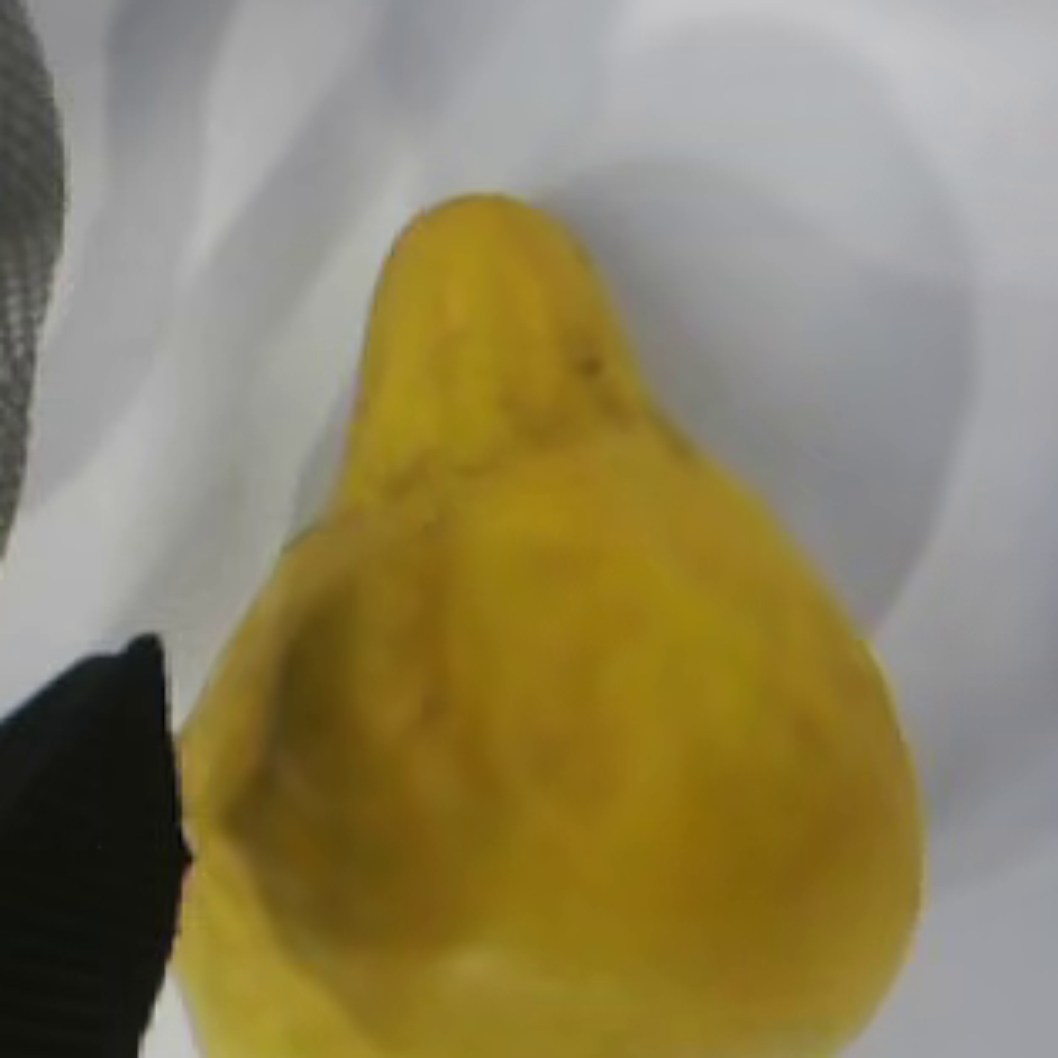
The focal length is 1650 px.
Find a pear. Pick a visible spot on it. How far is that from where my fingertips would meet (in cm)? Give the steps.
Where the fingertips would meet: at (632, 757), depth ≈ 12.1 cm
Pear: at (554, 823), depth ≈ 12.5 cm
Ahead = object depth - fingertip depth = 12.5 - 12.1 = 0.4 cm
Right of the fingertips ≈ -0.6 cm
Down from the fingertips ≈ 0.6 cm
Straight-line distance = √(ahead² + right² + down²) = √(0.4² + (-0.6)² + 0.6²) = 0.9 cm
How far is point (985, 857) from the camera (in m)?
0.200
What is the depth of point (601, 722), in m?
0.128
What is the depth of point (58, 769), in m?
0.097
